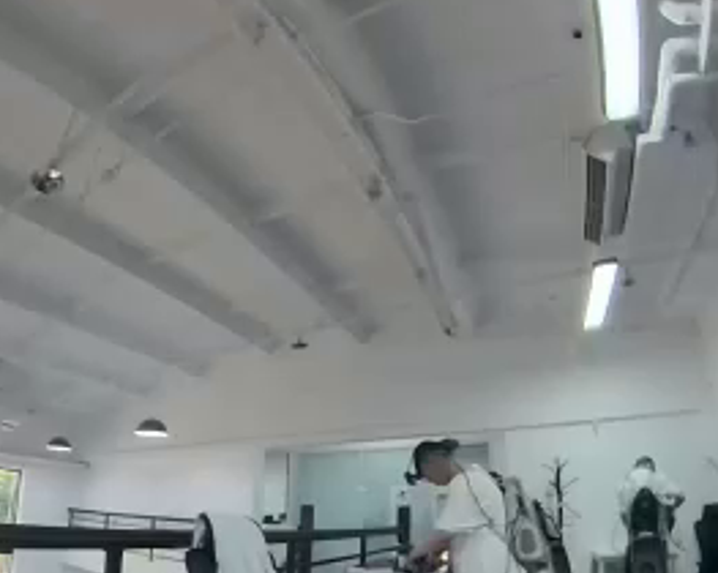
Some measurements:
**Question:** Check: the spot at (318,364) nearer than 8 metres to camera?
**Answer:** Yes

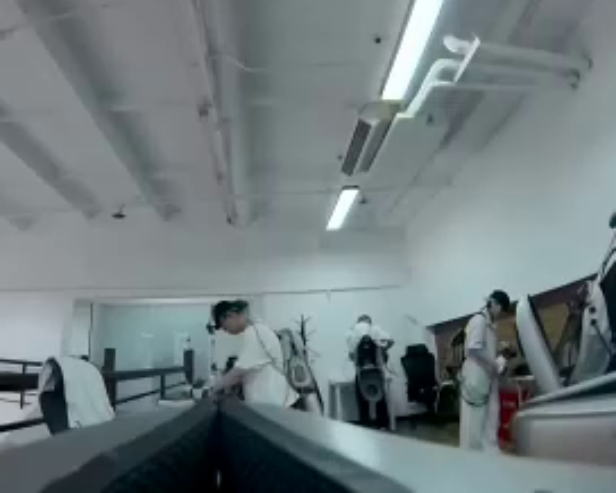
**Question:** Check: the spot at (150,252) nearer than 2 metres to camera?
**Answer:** No

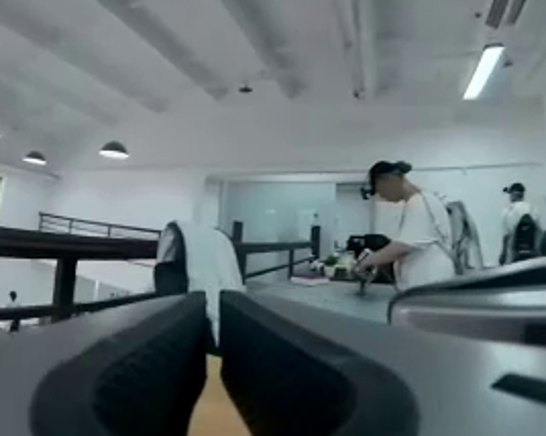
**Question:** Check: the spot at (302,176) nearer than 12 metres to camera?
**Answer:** Yes

